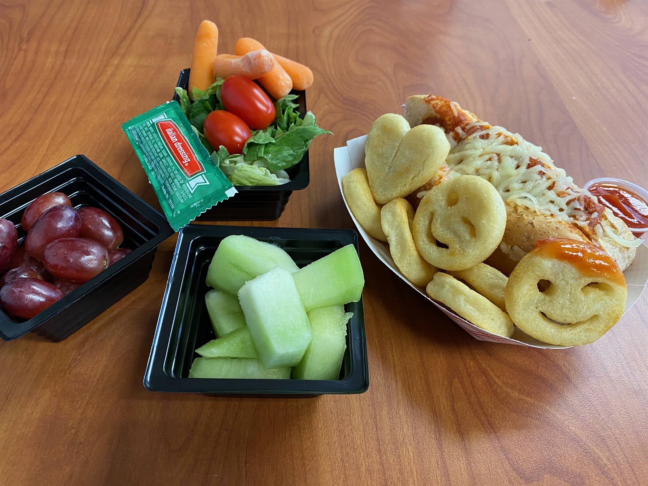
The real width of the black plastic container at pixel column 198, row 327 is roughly 9cm.
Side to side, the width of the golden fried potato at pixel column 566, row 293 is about 5cm.
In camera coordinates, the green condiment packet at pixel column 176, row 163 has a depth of 26cm.
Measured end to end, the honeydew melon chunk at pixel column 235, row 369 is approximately 4cm.
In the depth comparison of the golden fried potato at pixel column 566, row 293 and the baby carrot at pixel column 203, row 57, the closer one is the golden fried potato.
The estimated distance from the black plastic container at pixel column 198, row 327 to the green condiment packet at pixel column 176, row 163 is 10cm.
